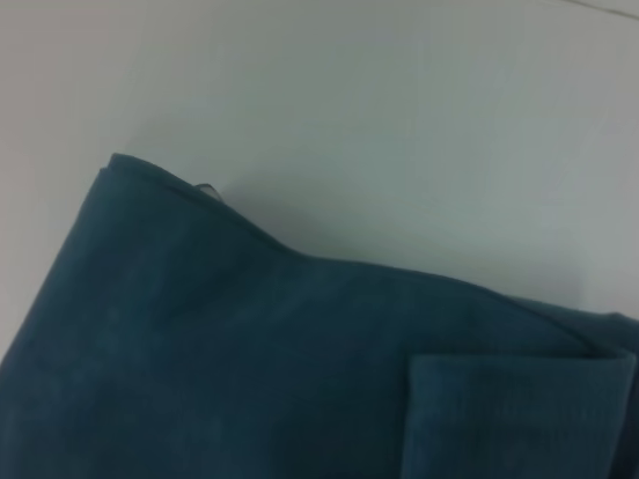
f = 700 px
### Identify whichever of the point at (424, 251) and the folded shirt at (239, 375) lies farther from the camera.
The point at (424, 251)

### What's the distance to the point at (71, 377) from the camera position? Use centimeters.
~22.0cm

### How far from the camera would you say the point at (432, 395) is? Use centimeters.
~19.2cm

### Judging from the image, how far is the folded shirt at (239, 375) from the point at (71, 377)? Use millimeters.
~55mm

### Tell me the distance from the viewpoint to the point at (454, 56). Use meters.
~0.326m

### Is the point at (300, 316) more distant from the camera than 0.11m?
Yes

